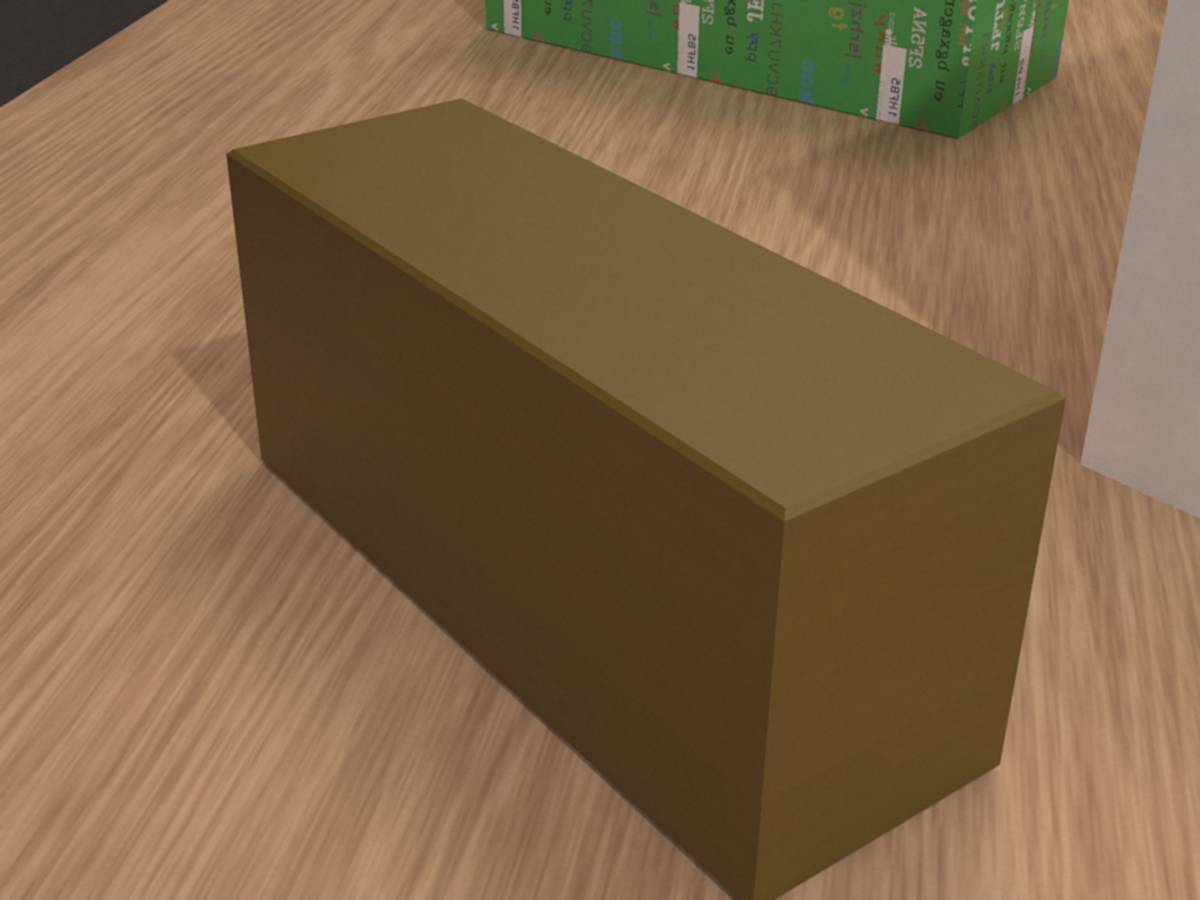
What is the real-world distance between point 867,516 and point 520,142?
0.376 feet

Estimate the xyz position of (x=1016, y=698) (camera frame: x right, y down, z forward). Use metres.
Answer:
(0.063, 0.037, 0.242)

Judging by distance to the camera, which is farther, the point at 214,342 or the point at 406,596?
the point at 214,342

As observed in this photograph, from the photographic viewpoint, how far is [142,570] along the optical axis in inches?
10.58

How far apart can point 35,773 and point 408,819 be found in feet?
0.18

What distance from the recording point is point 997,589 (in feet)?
0.68

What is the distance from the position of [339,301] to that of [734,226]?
168mm

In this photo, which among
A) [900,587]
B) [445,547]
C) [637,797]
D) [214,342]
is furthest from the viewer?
[214,342]

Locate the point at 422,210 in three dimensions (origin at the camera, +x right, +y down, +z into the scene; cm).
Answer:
(-2.7, -3.6, 24.5)

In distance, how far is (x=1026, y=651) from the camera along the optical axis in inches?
9.93

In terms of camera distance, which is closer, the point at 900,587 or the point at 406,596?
the point at 900,587

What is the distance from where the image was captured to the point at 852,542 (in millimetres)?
183

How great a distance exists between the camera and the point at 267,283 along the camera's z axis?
0.27 metres

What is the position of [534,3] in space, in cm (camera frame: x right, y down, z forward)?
(-2.1, -14.4, 51.9)

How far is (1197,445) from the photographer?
281mm

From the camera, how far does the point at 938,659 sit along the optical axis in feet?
0.68

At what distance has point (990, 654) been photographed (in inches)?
8.40

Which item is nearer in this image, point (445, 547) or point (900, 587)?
point (900, 587)

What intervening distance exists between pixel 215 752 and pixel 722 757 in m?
0.08

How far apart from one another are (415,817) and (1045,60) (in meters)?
0.35

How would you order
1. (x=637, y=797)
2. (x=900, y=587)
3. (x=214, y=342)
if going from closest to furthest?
(x=900, y=587) → (x=637, y=797) → (x=214, y=342)

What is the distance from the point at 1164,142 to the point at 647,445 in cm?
12.5

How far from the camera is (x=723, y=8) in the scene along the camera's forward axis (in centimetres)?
47.8
